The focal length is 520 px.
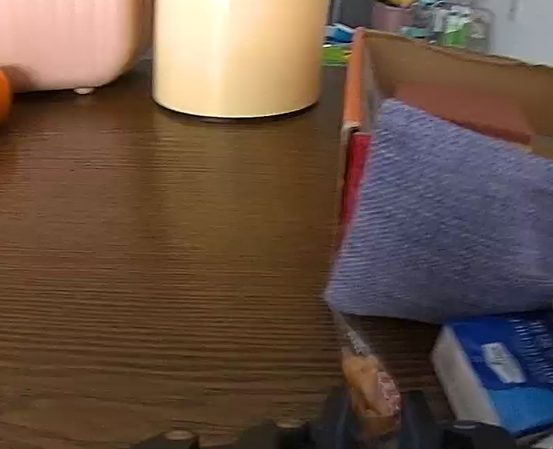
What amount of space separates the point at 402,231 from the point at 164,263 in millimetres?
118

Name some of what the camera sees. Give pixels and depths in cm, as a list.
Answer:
- small orange snack packet [369, 386]: 12.2 cm
- tissue pack [513, 365]: 15.4 cm
- purple knit pouch [465, 228]: 16.1 cm

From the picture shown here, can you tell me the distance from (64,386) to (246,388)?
0.229 ft

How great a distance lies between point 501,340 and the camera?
165 millimetres

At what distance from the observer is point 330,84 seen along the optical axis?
0.472 meters

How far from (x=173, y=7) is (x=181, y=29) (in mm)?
19

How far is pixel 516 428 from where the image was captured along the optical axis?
0.133m

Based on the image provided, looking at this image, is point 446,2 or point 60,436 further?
point 446,2

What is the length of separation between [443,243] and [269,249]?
103mm

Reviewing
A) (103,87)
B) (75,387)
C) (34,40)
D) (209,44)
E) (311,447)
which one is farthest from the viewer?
(103,87)

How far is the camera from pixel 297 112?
402 mm

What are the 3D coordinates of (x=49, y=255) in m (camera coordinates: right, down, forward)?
(-0.115, 0.013, 0.240)

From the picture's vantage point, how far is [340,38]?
108.43 inches

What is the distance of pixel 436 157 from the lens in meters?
0.155

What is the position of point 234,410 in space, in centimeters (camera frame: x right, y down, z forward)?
(-1.6, 6.4, 17.0)

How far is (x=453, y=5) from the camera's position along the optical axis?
1.902m

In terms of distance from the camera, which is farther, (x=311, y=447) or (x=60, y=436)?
(x=60, y=436)

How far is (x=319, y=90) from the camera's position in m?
0.423
